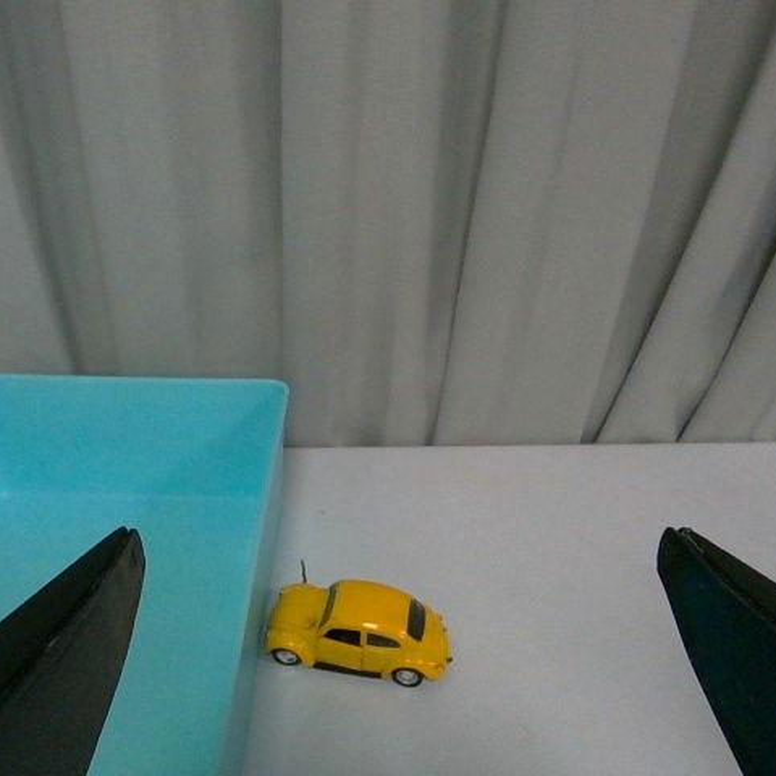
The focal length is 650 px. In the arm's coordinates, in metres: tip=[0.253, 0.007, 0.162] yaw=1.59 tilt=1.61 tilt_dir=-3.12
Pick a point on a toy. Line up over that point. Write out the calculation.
Toy: pixel (359, 632)
Going straight down, the gripper lands: below the picture
Gap right in the picture ≈ 0.010 m
Gap up in the picture ≈ 0.173 m
Picture right, in the arm's axes = (cos(yaw), sin(yaw)) = (cos(1.59), sin(1.59)) = (-0.019, 1.000)
Picture up, in the arm's axes = (-sin(yaw), cos(yaw)) = (-1.000, -0.019)
Move = gap right × picture right + gap up × picture up = 0.010 × (-0.019, 1.000) + 0.173 × (-1.000, -0.019) = (-0.173, 0.007) m
Target = tip + move = (0.253, 0.007) + (-0.173, 0.007) = (0.080, 0.014) m
Length of the move = √((-0.173)² + 0.007²) = 0.173 m
Lined up before moving (within 0.02 m)? 0.173 ≥ 0.02, so no
